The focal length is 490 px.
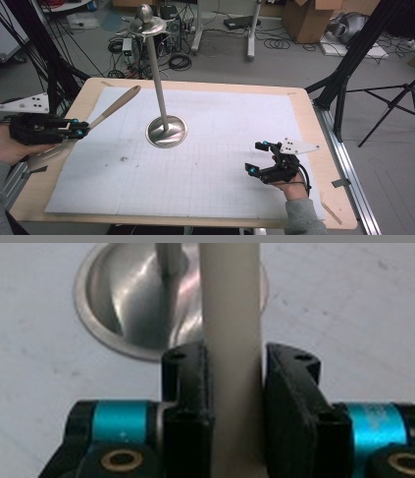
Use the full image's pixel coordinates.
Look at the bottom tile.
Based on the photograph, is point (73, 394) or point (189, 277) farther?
point (189, 277)

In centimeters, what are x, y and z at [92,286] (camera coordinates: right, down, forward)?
(-8.8, -5.7, 37.0)

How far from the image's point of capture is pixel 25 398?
321mm

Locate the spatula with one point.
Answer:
[229,362]

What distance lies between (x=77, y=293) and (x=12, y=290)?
53 millimetres

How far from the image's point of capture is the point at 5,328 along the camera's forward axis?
353 mm

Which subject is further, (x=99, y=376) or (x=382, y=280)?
(x=382, y=280)

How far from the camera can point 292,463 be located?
0.085 meters

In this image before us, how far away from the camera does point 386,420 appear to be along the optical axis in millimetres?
80

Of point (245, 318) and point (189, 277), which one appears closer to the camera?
point (245, 318)

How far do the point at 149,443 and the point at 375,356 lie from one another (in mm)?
297

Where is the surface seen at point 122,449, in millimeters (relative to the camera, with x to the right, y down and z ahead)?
(-13, 13, 72)

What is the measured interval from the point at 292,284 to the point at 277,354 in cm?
29.2

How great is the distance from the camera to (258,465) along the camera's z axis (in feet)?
0.356

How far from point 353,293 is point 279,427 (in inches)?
12.21

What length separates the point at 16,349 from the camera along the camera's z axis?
1.125ft

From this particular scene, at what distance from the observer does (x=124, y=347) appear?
0.342 m

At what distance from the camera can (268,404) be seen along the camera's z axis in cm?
10.4
